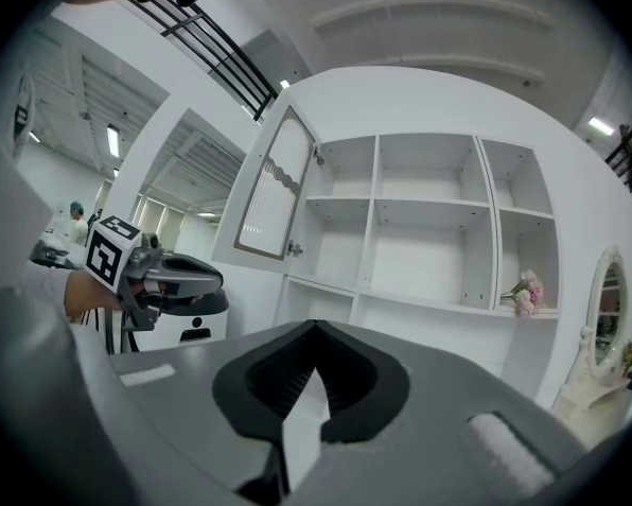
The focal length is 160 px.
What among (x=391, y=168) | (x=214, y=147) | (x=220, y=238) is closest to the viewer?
(x=220, y=238)

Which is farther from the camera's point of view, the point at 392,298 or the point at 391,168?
the point at 391,168

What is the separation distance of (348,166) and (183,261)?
2.834 feet

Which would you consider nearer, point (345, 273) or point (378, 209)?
point (378, 209)

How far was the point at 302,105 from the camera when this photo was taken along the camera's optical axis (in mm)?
1259

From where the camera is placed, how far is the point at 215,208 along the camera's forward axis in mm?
4098

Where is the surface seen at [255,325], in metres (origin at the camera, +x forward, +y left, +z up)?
(0.925, 0.379, -0.453)

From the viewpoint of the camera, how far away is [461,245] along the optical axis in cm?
52.9

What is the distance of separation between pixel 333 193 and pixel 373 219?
409mm

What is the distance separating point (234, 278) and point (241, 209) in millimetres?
855

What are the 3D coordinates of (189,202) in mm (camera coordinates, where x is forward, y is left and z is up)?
(3973, 3846, 1505)

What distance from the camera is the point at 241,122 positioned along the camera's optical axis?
1.322 metres

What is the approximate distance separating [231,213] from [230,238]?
63mm

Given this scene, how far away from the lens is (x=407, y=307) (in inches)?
23.81

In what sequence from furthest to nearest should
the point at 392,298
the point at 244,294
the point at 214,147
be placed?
the point at 214,147 → the point at 244,294 → the point at 392,298

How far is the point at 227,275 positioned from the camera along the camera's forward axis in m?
1.147

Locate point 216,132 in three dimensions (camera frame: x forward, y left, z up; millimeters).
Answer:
(1183, 979, 1177)

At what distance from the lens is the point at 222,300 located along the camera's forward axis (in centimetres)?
79.2

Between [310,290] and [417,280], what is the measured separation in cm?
48.0

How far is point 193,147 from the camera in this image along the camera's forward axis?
1541 millimetres

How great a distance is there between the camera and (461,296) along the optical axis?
19.31 inches

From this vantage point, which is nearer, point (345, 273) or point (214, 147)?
point (345, 273)

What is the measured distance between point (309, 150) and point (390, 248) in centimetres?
55.8
